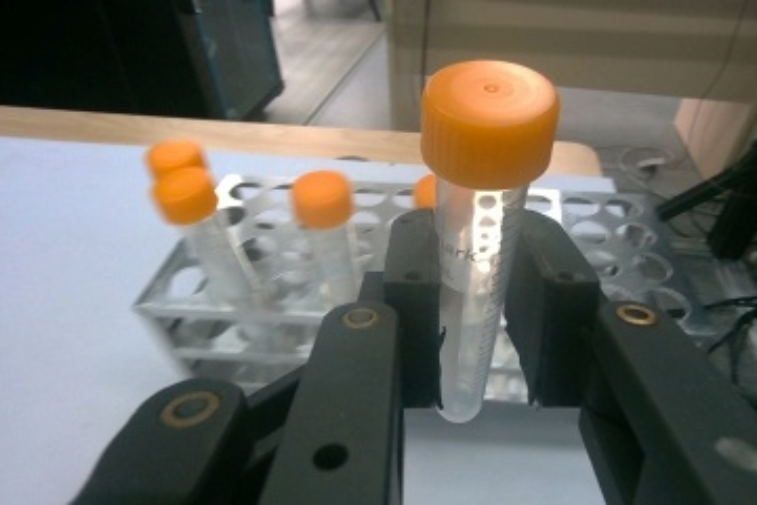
Does the orange cap at x=322, y=188 have a width smaller than 0.009 m?

No.

Is the orange-capped tube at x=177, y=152 found to the left or right of the orange cap at x=322, y=188 in this wrist-cam image?

left

